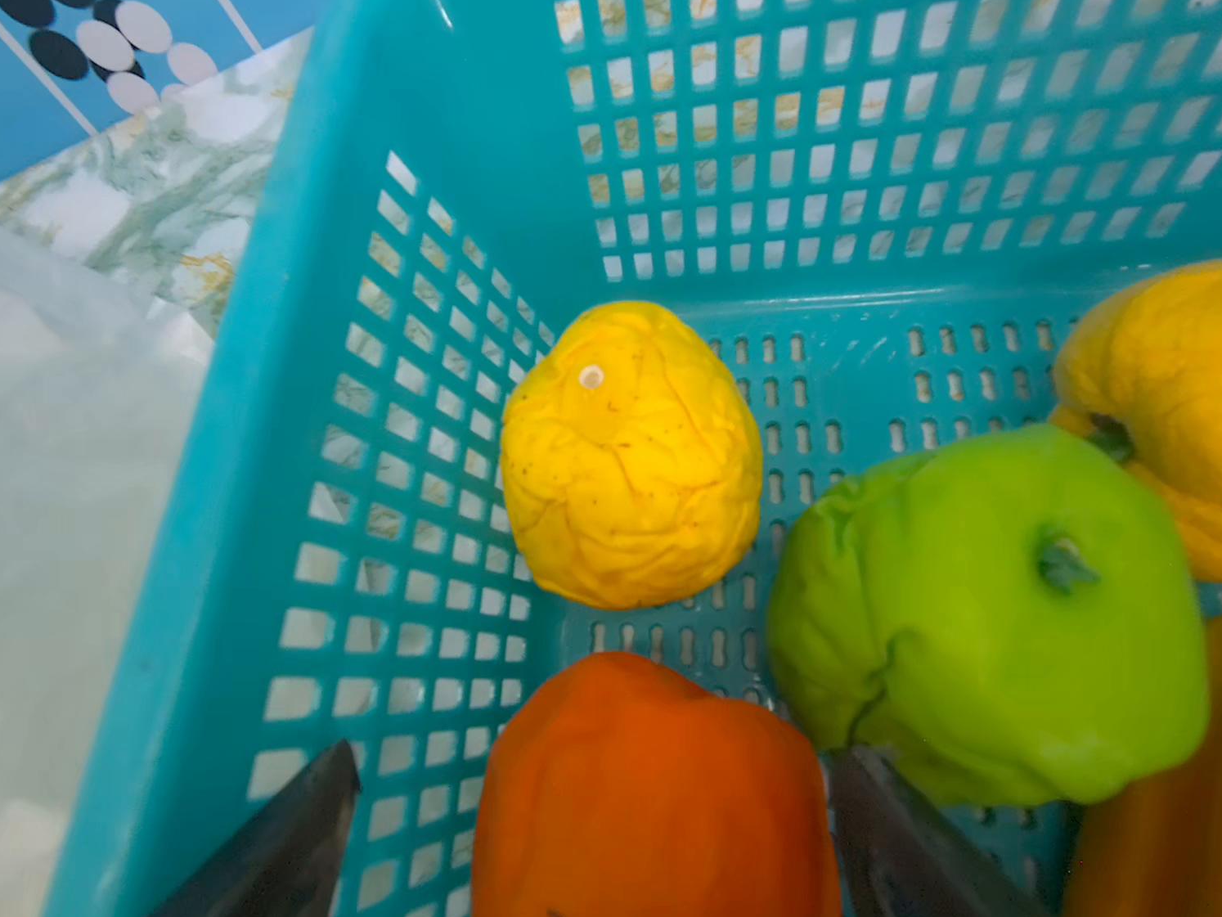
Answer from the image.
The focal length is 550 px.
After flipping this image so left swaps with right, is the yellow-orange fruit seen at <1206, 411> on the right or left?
left
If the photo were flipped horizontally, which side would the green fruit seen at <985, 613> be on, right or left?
left
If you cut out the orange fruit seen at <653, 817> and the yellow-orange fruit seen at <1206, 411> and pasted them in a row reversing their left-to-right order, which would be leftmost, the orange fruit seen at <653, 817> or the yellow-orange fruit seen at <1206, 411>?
the yellow-orange fruit
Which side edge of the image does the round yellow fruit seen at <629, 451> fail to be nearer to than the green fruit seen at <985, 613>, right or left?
right
